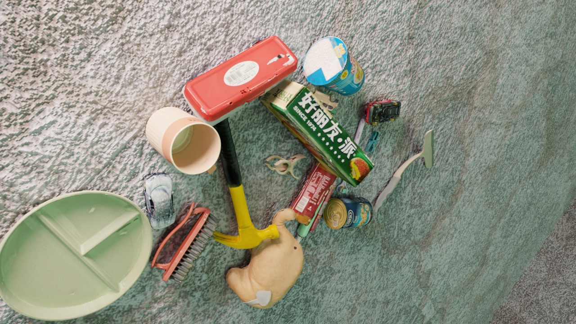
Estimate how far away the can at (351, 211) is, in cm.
103.0
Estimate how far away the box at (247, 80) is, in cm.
70.5
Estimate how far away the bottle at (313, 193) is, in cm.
93.2
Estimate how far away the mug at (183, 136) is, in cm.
66.1
